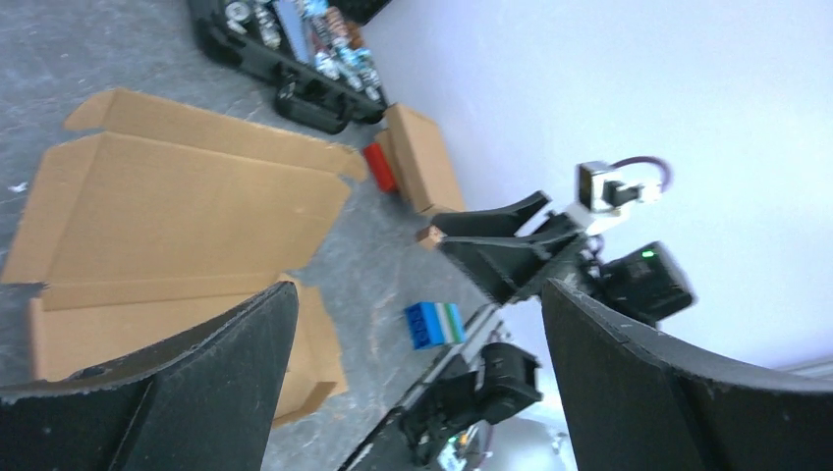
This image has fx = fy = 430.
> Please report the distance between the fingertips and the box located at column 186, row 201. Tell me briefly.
That's about 0.238 metres.
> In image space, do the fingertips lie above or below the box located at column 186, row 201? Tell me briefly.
In the picture, the fingertips are below the box located at column 186, row 201.
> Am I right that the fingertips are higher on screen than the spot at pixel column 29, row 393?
Yes.
